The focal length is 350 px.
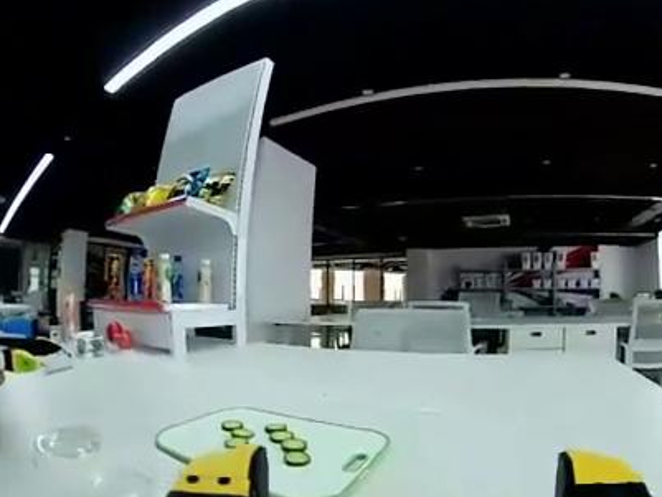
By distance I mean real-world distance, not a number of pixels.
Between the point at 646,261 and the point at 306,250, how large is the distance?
18.218 feet

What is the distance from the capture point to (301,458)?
13.48 inches

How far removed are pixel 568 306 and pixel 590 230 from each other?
1.404 meters

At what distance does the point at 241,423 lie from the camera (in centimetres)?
44.9

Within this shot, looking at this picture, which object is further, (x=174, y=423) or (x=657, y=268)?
(x=657, y=268)

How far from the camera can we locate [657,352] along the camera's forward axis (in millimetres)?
1528

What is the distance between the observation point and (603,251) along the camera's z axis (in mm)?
4518

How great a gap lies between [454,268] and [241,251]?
4.672 metres

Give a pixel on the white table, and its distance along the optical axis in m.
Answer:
(494, 435), 0.379 m

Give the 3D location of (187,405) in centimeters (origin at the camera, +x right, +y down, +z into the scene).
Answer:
(-27.6, 26.7, 54.9)

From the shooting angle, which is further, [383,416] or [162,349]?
[162,349]

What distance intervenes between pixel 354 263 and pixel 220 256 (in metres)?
4.494

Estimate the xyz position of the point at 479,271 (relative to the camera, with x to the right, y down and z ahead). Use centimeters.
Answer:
(239.7, 35.4, 526.9)

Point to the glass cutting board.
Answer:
(345, 471)

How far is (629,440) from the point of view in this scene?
26.1cm

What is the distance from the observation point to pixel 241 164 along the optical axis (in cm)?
147.9

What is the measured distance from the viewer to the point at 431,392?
623mm

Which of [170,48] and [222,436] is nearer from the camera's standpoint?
[222,436]

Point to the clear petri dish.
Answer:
[68,441]

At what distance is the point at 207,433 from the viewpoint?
1.359ft
